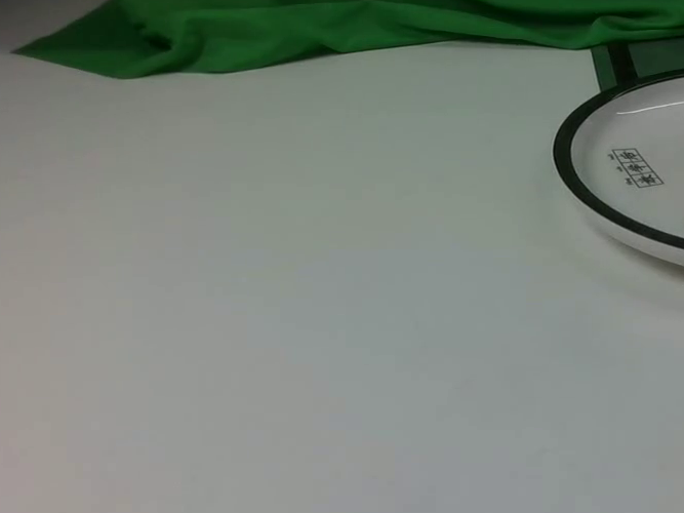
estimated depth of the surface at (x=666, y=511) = 27.4cm
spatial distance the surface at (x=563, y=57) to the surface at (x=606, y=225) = 23.0cm
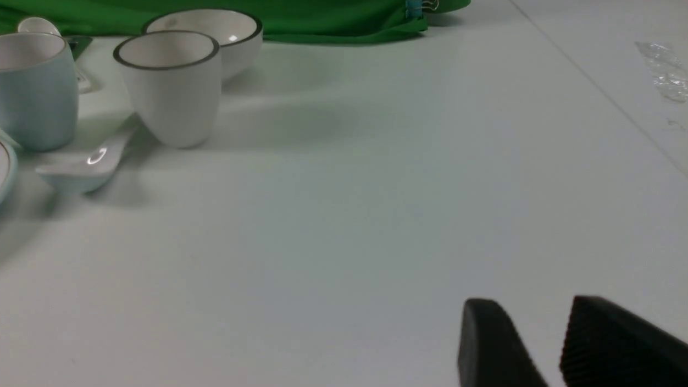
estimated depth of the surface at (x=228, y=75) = 48.3cm
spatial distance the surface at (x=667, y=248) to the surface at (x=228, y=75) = 39.3cm
